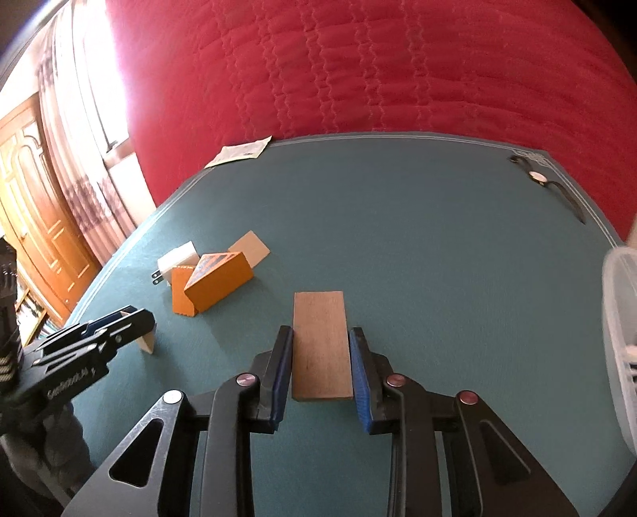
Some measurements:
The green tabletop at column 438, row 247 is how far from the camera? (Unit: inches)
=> ~8 inches
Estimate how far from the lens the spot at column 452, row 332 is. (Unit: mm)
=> ~140 millimeters
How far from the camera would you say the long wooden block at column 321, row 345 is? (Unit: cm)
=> ~11 centimeters
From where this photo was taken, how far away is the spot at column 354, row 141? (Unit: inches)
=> ~16 inches
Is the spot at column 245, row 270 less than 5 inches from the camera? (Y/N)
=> N
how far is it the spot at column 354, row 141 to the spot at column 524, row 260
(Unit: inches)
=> ~14 inches
